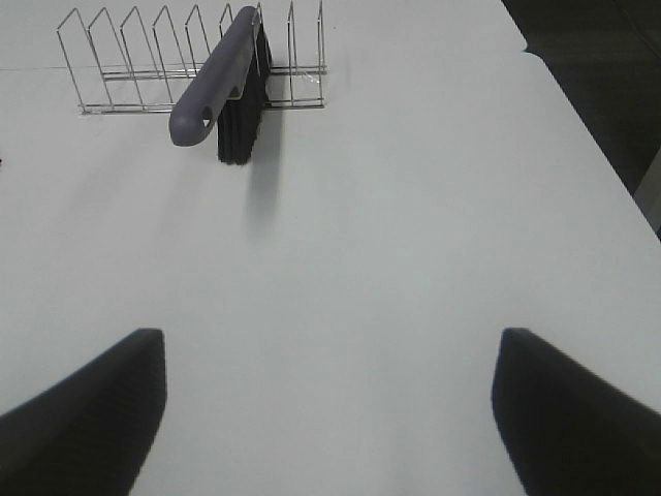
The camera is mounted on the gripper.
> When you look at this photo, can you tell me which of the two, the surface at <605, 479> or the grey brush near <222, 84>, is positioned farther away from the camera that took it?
grey brush near <222, 84>
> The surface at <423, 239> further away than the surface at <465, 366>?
Yes.
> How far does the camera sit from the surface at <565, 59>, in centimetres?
212.5
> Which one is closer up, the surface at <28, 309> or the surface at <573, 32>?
surface at <28, 309>
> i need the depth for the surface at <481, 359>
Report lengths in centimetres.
39.0
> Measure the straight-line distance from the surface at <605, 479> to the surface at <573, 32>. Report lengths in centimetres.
258.8
